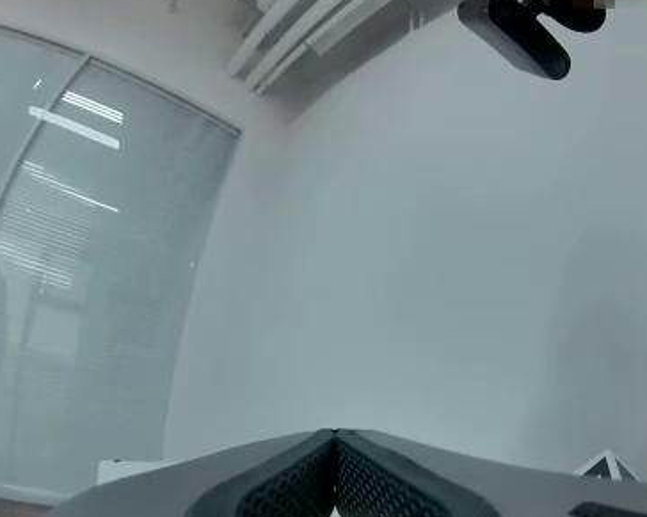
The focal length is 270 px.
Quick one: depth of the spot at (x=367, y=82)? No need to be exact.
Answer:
1319 millimetres.
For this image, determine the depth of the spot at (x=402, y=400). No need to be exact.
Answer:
602 millimetres.
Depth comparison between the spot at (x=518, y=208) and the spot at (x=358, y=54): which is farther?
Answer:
The spot at (x=358, y=54).
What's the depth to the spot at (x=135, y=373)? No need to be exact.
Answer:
1126 millimetres.
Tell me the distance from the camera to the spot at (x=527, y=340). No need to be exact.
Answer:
449 millimetres.
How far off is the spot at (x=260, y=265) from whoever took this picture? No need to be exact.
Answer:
1487 millimetres.
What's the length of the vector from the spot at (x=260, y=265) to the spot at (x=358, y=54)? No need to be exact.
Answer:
1635 millimetres.
